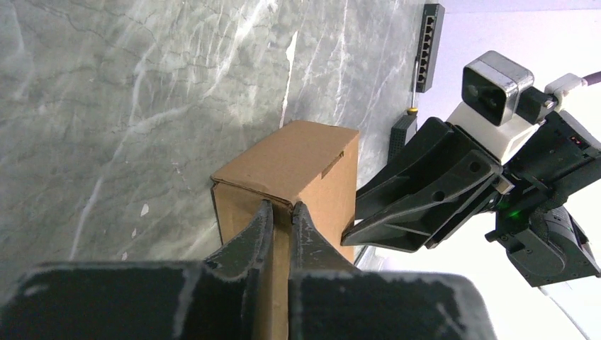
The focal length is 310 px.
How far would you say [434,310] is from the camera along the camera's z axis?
3.1cm

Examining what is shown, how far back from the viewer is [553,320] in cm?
67.0

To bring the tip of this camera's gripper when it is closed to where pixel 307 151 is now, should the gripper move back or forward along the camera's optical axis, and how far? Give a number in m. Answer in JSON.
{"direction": "forward", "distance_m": 0.031}

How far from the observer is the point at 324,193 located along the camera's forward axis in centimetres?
17.3

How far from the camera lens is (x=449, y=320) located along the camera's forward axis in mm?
30

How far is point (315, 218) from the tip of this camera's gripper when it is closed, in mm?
26

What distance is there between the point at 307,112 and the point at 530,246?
0.242m

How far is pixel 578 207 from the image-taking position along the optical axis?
64.0cm

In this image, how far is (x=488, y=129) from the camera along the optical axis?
0.231 m

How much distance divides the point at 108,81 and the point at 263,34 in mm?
95

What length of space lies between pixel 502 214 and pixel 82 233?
0.349 metres

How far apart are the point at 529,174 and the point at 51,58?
330mm

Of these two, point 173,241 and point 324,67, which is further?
point 324,67

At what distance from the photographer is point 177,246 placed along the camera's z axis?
152 mm

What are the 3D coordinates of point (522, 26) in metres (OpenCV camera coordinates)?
(0.498, -0.325, 0.675)

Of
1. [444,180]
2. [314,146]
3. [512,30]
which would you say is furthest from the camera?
[512,30]

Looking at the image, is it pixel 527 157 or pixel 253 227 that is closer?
pixel 253 227

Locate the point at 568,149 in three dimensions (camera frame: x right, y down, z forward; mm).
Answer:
(220, -19, 248)

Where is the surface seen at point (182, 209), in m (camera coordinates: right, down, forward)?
(-0.057, 0.018, 0.149)

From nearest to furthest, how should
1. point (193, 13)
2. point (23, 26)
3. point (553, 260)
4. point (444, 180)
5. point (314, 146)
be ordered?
point (23, 26) < point (193, 13) < point (314, 146) < point (444, 180) < point (553, 260)

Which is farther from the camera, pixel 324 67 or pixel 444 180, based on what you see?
pixel 324 67

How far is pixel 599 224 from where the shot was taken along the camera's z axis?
24.67 inches

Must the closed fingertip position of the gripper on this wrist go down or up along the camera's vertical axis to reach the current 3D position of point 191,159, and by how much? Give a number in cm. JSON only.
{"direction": "up", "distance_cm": 2.4}

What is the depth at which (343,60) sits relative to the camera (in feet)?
0.931

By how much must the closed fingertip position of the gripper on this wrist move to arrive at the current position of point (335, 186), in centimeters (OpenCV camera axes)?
(2.8, -0.9, 3.5)

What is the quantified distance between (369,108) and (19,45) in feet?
1.141
